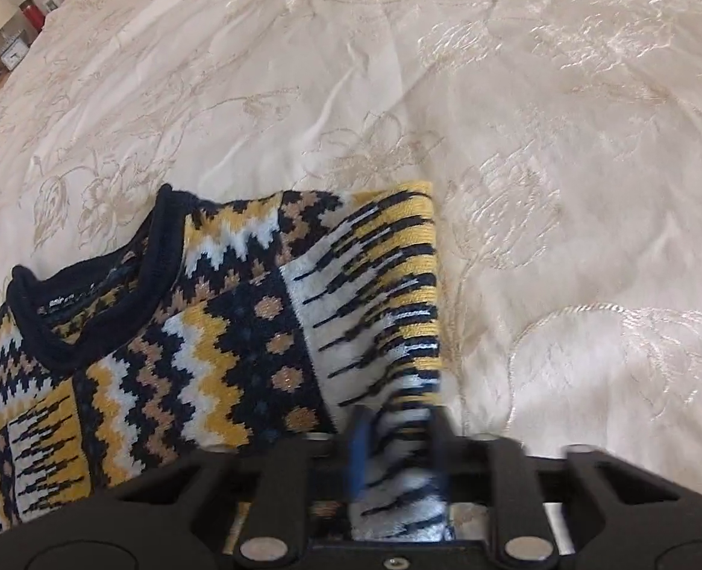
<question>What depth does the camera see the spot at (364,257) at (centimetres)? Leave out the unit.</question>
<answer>17.7</answer>
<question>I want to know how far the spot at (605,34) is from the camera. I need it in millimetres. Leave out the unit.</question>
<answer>203</answer>
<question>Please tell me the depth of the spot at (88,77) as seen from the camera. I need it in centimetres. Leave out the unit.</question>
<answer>45.3</answer>
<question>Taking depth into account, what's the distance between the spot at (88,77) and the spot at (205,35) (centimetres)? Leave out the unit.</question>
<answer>21.4</answer>
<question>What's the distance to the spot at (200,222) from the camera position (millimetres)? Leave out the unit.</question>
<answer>232</answer>
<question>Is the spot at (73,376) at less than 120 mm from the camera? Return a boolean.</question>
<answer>False</answer>
